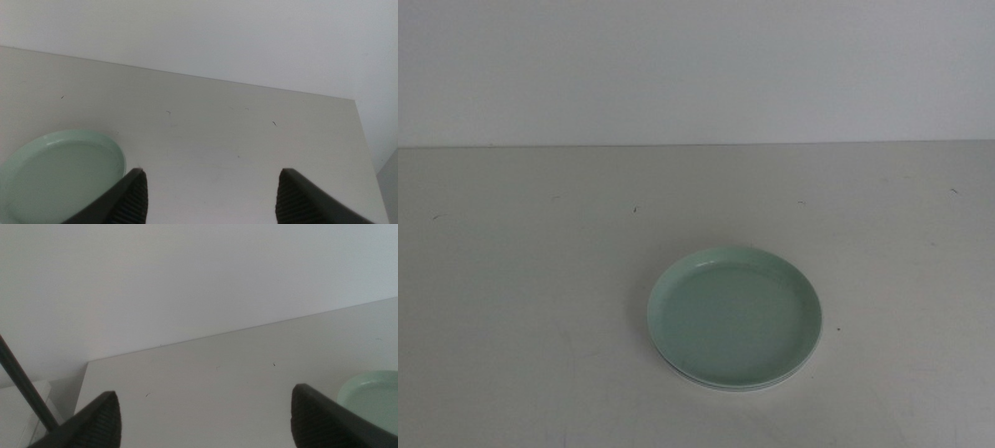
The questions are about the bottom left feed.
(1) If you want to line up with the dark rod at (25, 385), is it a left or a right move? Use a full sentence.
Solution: In the photo, the dark rod at (25, 385) is found to the left of the gripper.
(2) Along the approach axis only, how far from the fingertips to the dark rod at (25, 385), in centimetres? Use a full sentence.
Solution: Moving straight along its axis, the tool tip reaches the level of the dark rod at (25, 385) after 28.2 centimetres.
